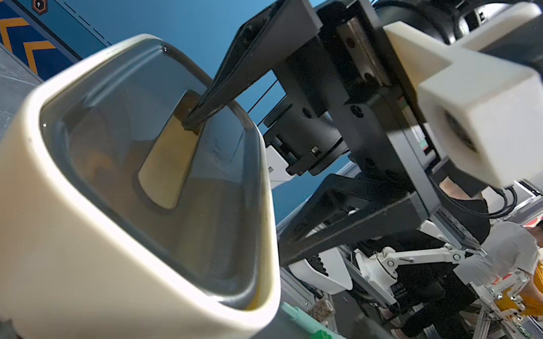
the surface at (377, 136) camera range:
20.3 cm
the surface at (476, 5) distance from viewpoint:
21.6 cm
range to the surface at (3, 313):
9.1 cm
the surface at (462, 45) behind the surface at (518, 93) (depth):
3.6 cm
